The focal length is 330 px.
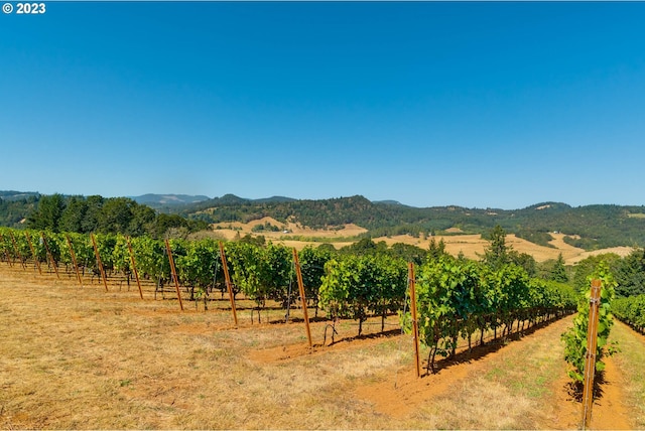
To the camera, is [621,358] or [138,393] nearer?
[138,393]

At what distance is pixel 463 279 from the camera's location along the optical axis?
38.7 feet

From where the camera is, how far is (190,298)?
25047 mm

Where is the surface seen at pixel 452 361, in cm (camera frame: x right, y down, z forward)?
(513, 577, 1302)

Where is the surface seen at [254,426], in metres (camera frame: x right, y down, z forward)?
(-1.51, 4.69, 7.30)

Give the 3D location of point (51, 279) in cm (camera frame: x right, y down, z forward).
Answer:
(-2412, 570, 2928)

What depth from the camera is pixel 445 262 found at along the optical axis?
12.4 metres

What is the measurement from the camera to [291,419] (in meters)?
7.69

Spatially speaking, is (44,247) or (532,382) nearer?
(532,382)

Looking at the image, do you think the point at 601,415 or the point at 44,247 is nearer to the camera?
the point at 601,415

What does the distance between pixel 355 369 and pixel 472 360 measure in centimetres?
534

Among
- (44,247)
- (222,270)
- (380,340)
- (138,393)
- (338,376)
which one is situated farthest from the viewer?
(44,247)

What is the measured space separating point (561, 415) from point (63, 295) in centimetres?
2689

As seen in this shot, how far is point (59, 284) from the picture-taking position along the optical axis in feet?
87.7

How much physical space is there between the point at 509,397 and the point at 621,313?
54.6 meters

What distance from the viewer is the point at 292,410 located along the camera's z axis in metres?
8.15

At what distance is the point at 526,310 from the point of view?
2381 cm

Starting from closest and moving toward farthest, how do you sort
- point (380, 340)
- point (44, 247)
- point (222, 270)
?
1. point (380, 340)
2. point (222, 270)
3. point (44, 247)

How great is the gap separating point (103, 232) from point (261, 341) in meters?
79.4

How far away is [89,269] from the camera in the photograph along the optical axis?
120 feet

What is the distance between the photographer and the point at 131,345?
12547mm

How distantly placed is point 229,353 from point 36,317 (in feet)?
34.2

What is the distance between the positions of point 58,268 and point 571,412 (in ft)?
160
